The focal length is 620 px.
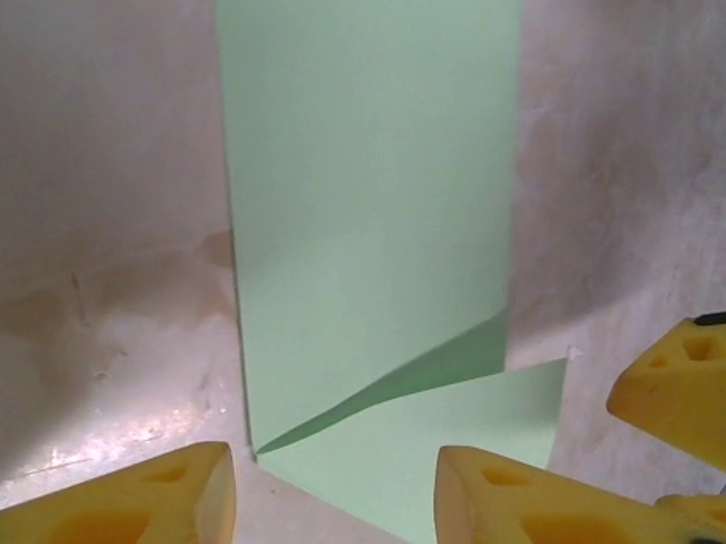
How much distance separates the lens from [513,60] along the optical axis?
17.7cm

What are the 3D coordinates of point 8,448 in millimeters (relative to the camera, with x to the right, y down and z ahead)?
(-54, 27, 92)

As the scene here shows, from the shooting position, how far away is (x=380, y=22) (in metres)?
0.14

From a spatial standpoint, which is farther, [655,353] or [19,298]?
[655,353]

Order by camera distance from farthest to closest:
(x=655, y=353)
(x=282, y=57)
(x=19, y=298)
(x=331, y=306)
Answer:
(x=655, y=353), (x=331, y=306), (x=282, y=57), (x=19, y=298)

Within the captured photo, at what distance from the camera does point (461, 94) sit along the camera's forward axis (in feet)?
0.53

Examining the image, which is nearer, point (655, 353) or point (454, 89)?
point (454, 89)

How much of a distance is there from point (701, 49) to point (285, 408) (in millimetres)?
279

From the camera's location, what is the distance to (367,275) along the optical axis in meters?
0.15

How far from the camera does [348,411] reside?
0.499 feet

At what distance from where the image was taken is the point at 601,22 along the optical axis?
0.708 feet

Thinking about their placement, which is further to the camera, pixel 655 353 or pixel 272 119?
pixel 655 353

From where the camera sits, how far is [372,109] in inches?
5.42

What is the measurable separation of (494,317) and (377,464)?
6.1cm

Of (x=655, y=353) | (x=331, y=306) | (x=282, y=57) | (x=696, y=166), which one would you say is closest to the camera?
(x=282, y=57)

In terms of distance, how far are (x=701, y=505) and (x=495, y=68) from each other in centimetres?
12.1

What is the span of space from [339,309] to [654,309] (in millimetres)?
232

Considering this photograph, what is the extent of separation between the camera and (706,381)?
18.9cm

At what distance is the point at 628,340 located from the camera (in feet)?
0.98

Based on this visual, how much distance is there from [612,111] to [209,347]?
18.6 centimetres

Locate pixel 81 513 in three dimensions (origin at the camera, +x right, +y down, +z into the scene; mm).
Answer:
(-33, 28, 71)

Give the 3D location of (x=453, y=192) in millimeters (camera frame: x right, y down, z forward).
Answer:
(24, -21, 168)
